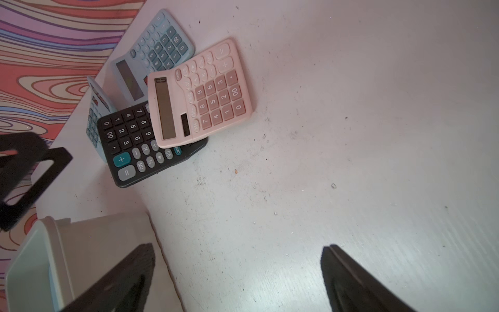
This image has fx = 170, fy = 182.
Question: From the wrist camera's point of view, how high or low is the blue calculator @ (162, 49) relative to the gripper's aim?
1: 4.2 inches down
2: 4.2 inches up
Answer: 2: 4.2 inches up

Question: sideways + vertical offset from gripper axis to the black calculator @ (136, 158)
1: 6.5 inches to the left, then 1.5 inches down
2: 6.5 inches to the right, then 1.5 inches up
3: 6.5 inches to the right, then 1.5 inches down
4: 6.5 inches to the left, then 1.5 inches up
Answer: 1: 6.5 inches to the left, then 1.5 inches down

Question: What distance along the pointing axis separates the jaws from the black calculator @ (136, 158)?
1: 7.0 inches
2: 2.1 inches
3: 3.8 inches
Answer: 1: 7.0 inches

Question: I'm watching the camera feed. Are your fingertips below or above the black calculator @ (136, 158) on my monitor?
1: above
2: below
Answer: 2: below

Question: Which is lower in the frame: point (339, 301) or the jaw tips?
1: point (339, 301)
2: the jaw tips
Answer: 1: point (339, 301)

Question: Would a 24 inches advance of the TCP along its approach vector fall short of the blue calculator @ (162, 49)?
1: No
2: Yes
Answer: 1: No

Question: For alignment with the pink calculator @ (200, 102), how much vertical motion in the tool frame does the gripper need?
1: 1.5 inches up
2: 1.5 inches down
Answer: 1: 1.5 inches up

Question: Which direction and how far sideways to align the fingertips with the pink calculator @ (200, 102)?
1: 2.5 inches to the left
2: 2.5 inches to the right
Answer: 1: 2.5 inches to the left

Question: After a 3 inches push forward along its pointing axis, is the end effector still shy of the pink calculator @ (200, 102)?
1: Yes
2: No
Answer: 1: Yes

